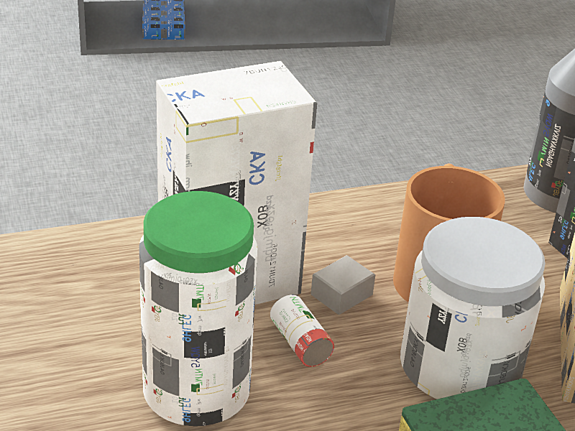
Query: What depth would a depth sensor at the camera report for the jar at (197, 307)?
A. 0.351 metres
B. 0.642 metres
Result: B
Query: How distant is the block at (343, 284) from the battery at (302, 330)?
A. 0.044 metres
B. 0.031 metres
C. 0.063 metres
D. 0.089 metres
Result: C
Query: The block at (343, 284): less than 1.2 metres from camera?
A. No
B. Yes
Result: B
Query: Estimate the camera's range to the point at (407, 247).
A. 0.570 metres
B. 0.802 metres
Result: B
